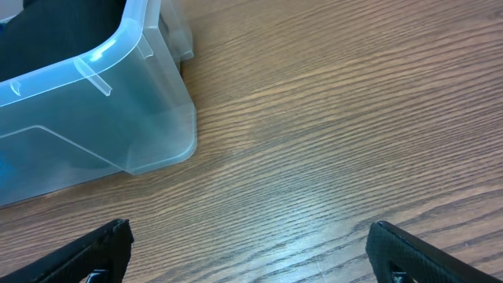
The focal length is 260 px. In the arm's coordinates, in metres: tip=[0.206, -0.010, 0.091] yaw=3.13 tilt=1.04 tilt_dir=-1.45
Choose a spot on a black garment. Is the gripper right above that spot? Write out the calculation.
Black garment: pixel (60, 27)
Where the gripper would land: (283, 271)
Gap right in the picture ≈ -0.178 m
Gap up in the picture ≈ 0.192 m
Picture right, in the arm's axes = (cos(yaw), sin(yaw)) = (cos(3.13), sin(3.13)) = (-1.000, 0.012)
Picture up, in the arm's axes = (-sin(yaw), cos(yaw)) = (-0.012, -1.000)
Move = gap right × picture right + gap up × picture up = -0.178 × (-1.000, 0.012) + 0.192 × (-0.012, -1.000) = (0.176, -0.194) m
Target = tip + move = (0.206, -0.010) + (0.176, -0.194) = (0.382, -0.204) m
Distance to move = √(0.176² + (-0.194)²) = 0.262 m
Lined up (within 0.02 m)? 0.262 ≥ 0.02, so no
